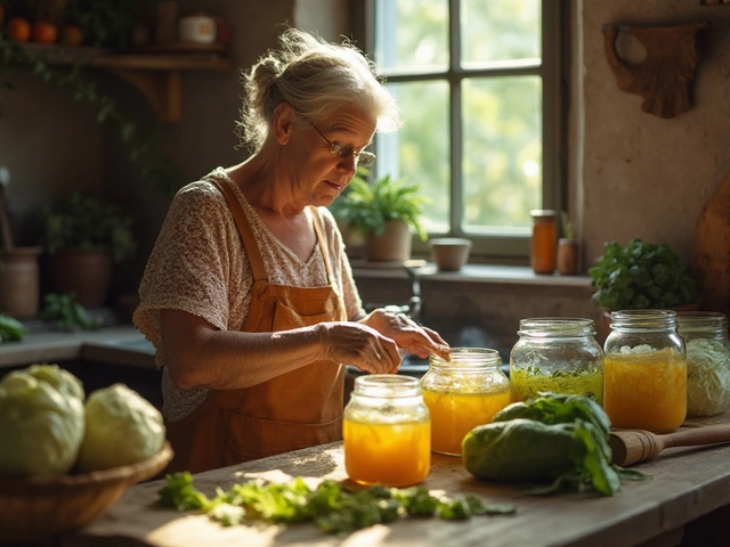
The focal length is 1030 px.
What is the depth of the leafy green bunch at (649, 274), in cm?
286.7
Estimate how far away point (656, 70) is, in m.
3.072
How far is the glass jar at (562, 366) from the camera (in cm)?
212.9
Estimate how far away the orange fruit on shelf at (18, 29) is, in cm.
414.1
